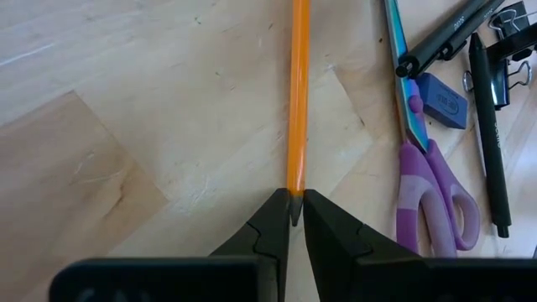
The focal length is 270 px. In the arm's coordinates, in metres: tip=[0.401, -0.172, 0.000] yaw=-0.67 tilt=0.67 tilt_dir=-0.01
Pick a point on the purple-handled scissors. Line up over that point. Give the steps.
Purple-handled scissors: at (432, 188)
Where the gripper would land: (286, 199)
Offset right in the picture ~ 0.083 m
Offset up in the picture ~ 0.002 m
Picture right, in the arm's axes = (cos(yaw), sin(yaw)) = (cos(-0.67), sin(-0.67)) = (0.784, -0.621)
Picture up, in the arm's axes = (-sin(yaw), cos(yaw)) = (0.621, 0.784)
Move = offset right * picture right + offset up * picture up = 0.083 * (0.784, -0.621) + 0.002 * (0.621, 0.784) = (0.066, -0.050) m
Goal = tip + move = (0.401, -0.172) + (0.066, -0.050) = (0.467, -0.222) m
Length of the move = sqrt(0.066**2 + (-0.050)**2) = 0.083 m
Already lined up (within 0.02 m)? 0.083 >= 0.02, so no
